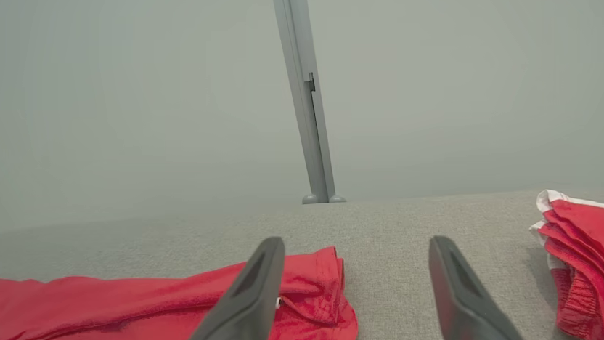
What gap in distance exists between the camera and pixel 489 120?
2.146ft

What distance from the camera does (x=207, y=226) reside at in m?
0.475

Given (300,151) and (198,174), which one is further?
(198,174)

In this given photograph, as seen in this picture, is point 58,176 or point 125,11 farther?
point 58,176

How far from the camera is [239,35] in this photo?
0.730 m

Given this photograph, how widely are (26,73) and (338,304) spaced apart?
917mm

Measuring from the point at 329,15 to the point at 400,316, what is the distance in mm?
558

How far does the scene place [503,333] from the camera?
0.063 m

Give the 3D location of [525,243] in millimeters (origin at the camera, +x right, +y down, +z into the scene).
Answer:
(214, 70, 316)

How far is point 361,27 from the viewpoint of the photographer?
0.657m

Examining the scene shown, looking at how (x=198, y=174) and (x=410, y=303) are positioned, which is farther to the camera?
(x=198, y=174)

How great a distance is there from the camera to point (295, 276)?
26.1 centimetres

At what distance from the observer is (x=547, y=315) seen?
23.0 cm

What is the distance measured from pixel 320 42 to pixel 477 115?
32.1cm

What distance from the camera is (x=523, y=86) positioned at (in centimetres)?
61.9

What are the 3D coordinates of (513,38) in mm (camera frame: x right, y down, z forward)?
(361, -227, 599)

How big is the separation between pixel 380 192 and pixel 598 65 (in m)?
0.455

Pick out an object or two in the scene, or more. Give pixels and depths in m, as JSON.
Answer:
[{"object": "garment", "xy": [125, 338], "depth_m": 0.263}]
